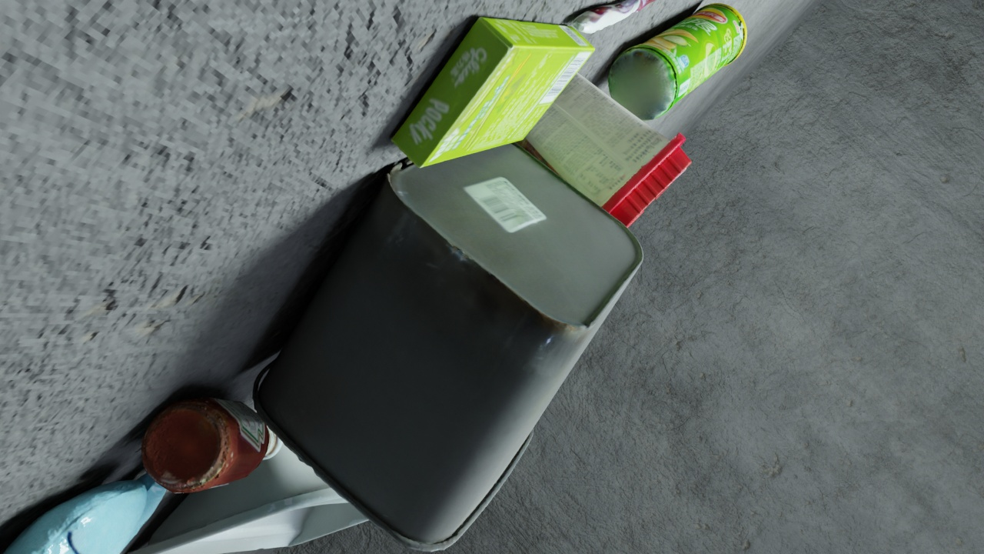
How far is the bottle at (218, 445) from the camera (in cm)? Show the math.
Edges: (141, 446), (280, 446)
Actual size across the line of sight ≈ 10.4 cm
Size in the image = 280 - 141 = 139 px
Focal length ≈ 710 px
Depth = focal length · actual size / size in the image = 710 · 10.4 / 139 = 53.1 cm
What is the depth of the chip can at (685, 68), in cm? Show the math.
Edges: (617, 102), (737, 10)
Actual size across the line of sight ≈ 15.8 cm
Size in the image = √((737 - 617)² + (102 - 10)²) = 151 px
Depth = focal length · actual size / size in the image = 710 · 15.8 / 151 = 74.3 cm
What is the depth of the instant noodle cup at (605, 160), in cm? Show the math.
Edges: (553, 102), (668, 186)
Actual size across the line of sight ≈ 11.8 cm
Size in the image = √((668 - 553)² + (186 - 102)²) = 142 px
Depth = focal length · actual size / size in the image = 710 · 11.8 / 142 = 59.0 cm
